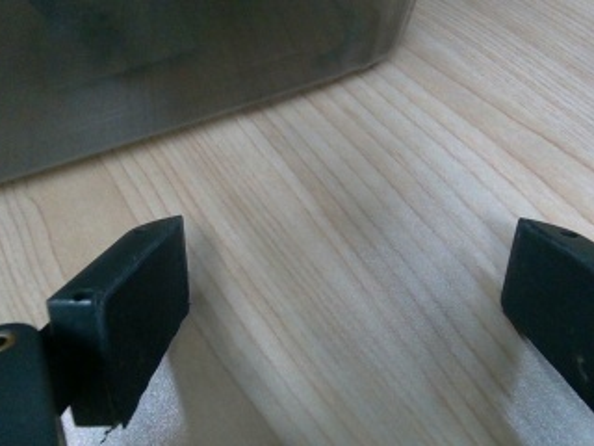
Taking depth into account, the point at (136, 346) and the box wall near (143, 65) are 3in apart.
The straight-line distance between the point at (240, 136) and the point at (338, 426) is 3in.
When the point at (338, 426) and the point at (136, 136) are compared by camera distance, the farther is the point at (136, 136).
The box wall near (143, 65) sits 4in from the camera.
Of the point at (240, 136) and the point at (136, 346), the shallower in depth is the point at (136, 346).
